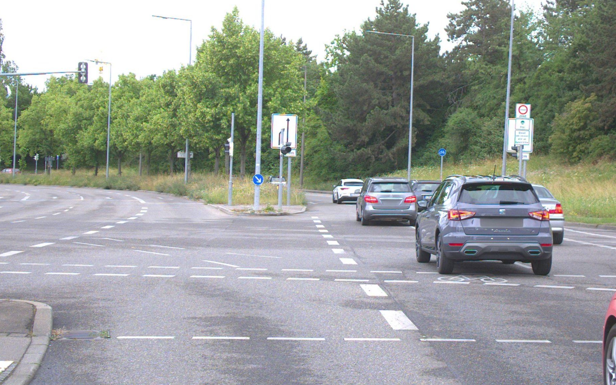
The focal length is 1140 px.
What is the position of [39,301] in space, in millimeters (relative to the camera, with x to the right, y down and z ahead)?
(-3064, 1231, 12967)

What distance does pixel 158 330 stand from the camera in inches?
425

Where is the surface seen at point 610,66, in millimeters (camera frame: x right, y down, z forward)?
(18850, -7802, 70785)

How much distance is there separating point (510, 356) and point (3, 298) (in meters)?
6.37

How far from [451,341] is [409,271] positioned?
7.80 metres

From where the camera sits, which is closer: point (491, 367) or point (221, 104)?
point (491, 367)

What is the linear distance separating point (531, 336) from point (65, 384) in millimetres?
4741

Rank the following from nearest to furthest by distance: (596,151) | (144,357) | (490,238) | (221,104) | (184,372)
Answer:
1. (184,372)
2. (144,357)
3. (490,238)
4. (221,104)
5. (596,151)

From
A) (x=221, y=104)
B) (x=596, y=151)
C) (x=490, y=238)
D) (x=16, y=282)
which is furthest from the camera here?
(x=596, y=151)

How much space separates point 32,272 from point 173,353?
8030mm

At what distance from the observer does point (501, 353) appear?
9717mm

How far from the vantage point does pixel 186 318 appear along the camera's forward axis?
457 inches

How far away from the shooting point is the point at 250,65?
62470mm

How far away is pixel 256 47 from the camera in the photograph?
62.0 m

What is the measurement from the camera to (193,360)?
9.20 m

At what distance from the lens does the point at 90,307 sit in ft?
39.9

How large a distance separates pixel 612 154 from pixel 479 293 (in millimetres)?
57268

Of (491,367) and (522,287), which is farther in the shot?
(522,287)

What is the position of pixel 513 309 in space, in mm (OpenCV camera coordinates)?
(2322, 1318, 12865)

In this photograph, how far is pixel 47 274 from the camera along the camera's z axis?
54.2 feet

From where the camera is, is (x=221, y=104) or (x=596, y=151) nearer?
(x=221, y=104)

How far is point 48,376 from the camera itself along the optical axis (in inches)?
330

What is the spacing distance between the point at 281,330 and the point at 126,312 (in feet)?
6.52
